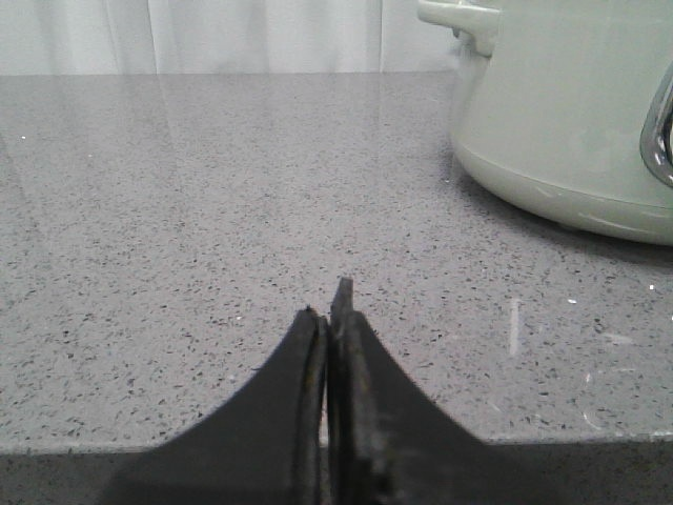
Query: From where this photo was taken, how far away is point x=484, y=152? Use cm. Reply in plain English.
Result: The z-distance from the camera to point x=484, y=152 is 31.3 centimeters.
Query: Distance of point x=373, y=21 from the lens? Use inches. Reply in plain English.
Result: In camera coordinates, point x=373, y=21 has a depth of 28.1 inches.
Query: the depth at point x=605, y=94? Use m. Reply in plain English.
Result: Point x=605, y=94 sits 0.249 meters from the camera.
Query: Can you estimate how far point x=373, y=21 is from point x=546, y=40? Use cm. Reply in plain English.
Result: The vector from point x=546, y=40 to point x=373, y=21 has a length of 49.3 centimeters.
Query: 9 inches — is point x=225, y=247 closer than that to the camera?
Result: No
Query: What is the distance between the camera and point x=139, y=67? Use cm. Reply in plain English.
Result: The z-distance from the camera to point x=139, y=67 is 74.6 centimeters.
